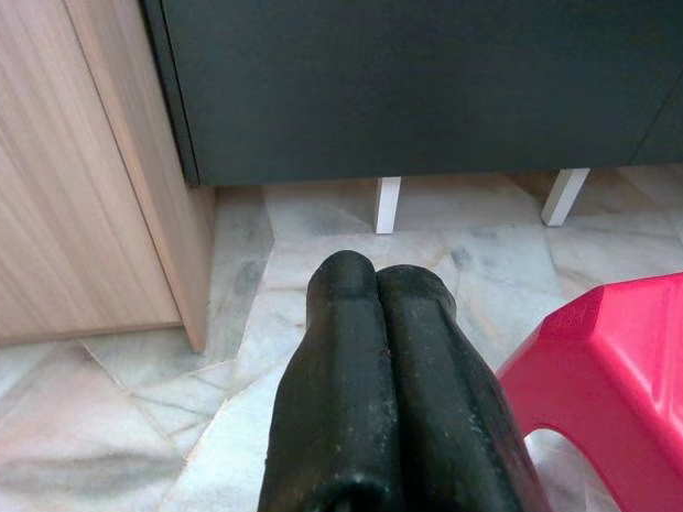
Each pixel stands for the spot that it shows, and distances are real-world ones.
The point at (177, 411) and the point at (369, 12): distance? Answer: 61.8 cm
how about the point at (177, 411), is it farther than 30 cm from the camera
Write 1 for yes and 0 for no. Answer: 1
Which is closer: the point at (635, 160), the point at (557, 340)? Answer: the point at (557, 340)
Give the depth of the point at (255, 231) relative to the camera. Answer: 94.6 cm
how far past the point at (544, 380) is the point at (176, 57), depth-wise Answer: 25.2 cm
